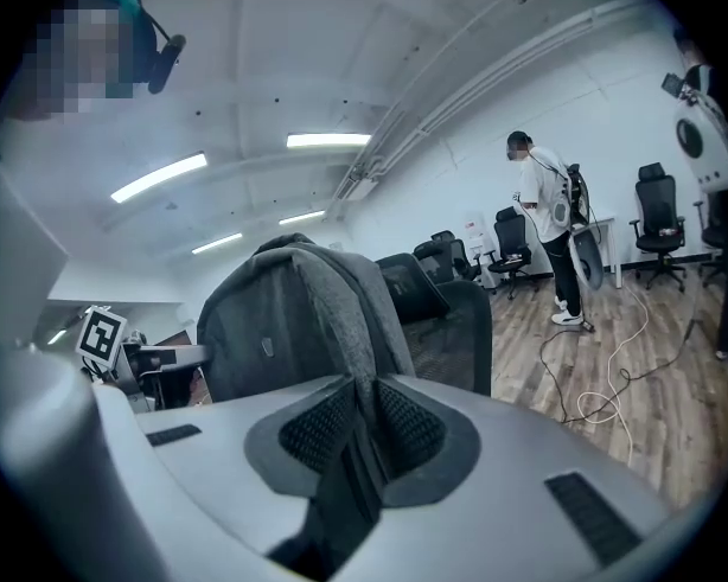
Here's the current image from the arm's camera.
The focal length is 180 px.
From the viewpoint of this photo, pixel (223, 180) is 89.7 in away.
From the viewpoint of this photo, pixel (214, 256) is 171.1 in away.
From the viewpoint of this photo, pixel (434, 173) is 114.0 in away.
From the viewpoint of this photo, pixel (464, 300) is 16.1 in away.
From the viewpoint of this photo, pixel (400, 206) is 155.9 in away.
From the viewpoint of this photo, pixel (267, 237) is 198.3 in away.
